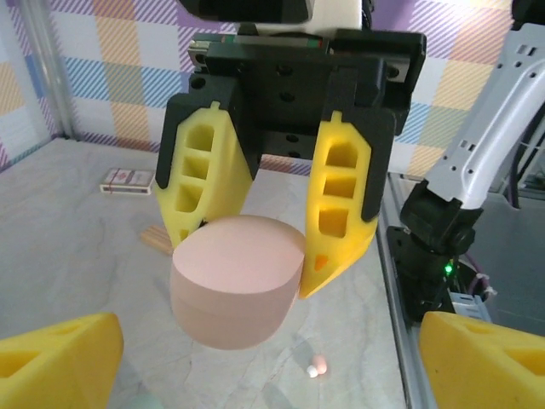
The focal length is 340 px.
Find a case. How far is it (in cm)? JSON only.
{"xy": [237, 291], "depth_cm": 8.9}
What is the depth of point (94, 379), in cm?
8.0
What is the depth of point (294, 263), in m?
0.106
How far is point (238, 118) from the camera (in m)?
0.140
